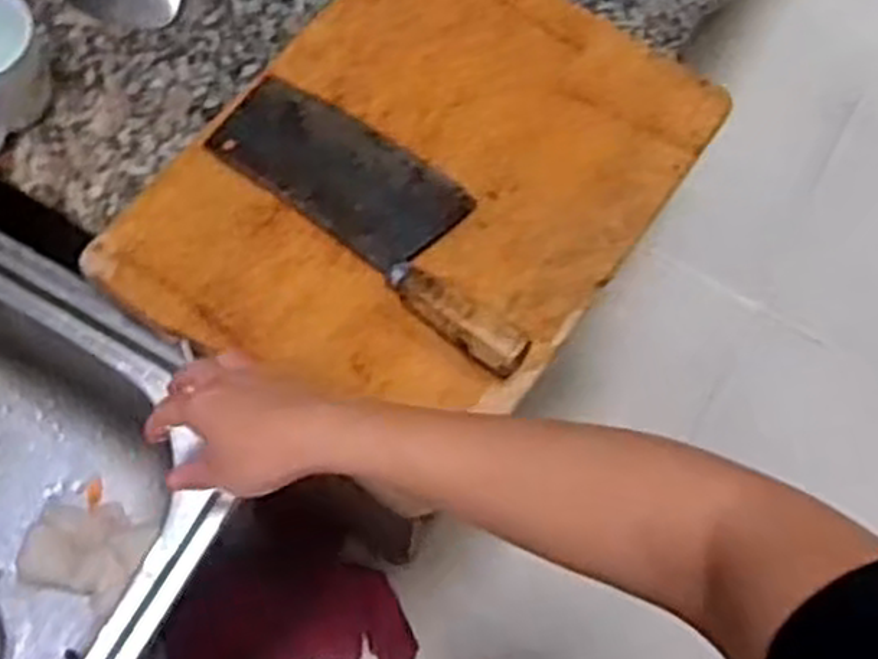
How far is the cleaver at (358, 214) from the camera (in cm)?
72.9
